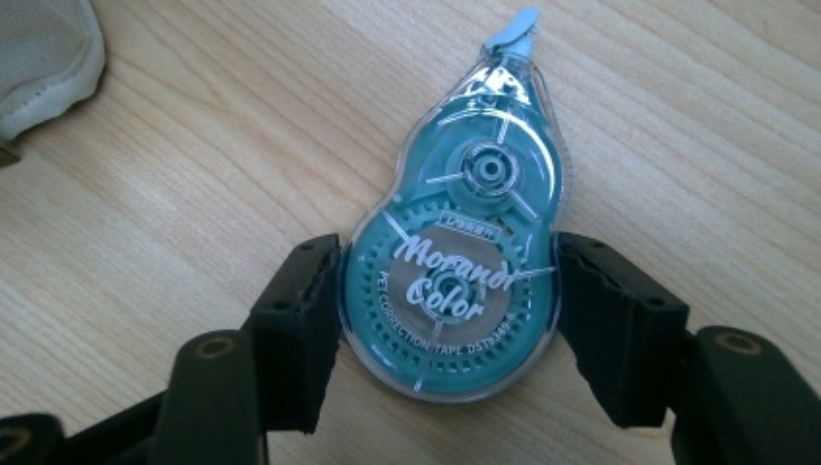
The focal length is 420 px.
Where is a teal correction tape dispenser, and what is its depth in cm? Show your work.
Pixel: (452, 276)
Edges: (444, 402), (464, 77)
Apparent span = √((464 - 444)² + (402 - 77)²) = 326 px
Physical span ≈ 6.6 cm
Distance = focal length × physical span / apparent span = 420 × 6.6 / 326 = 8.5 cm
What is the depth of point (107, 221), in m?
0.109
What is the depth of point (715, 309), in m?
0.109
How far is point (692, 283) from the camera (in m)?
0.109
